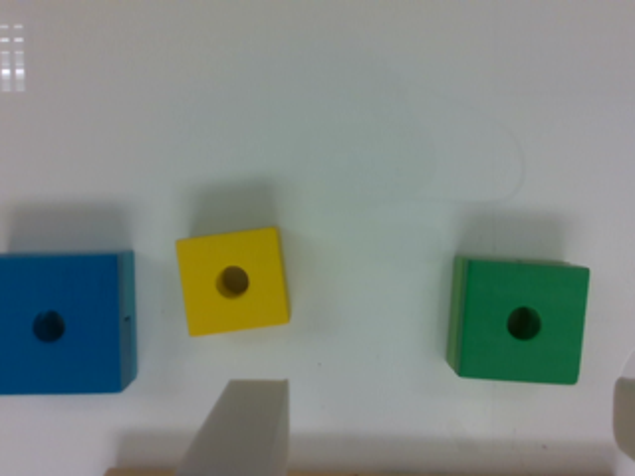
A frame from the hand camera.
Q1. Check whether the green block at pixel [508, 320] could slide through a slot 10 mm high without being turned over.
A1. no

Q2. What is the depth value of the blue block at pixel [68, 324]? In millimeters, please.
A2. 289

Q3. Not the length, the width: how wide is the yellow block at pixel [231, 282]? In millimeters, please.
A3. 47

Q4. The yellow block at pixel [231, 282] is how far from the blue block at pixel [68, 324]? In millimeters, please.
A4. 78

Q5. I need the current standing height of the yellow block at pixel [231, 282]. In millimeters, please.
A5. 30

